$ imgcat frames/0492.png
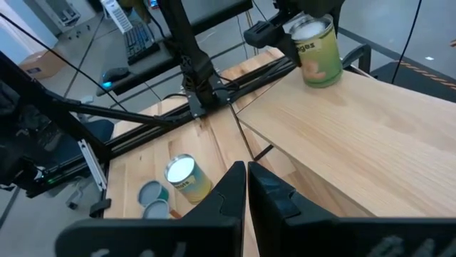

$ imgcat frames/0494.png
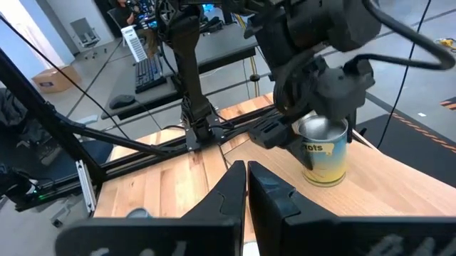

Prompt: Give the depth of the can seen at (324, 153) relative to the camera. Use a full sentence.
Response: Relative to the camera, the can seen at (324, 153) sits at a depth of 12.6 in.

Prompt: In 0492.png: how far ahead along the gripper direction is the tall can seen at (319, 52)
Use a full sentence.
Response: The gripper's remaining advance to be level with the tall can seen at (319, 52) is 11.1 in.

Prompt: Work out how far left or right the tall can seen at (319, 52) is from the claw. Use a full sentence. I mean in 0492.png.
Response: The sideways correction needed to align the end effector with the tall can seen at (319, 52) is 5.3 in to the right.

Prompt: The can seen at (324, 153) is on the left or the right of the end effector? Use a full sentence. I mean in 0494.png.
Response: The side of the gripper that the can seen at (324, 153) is on is the right.

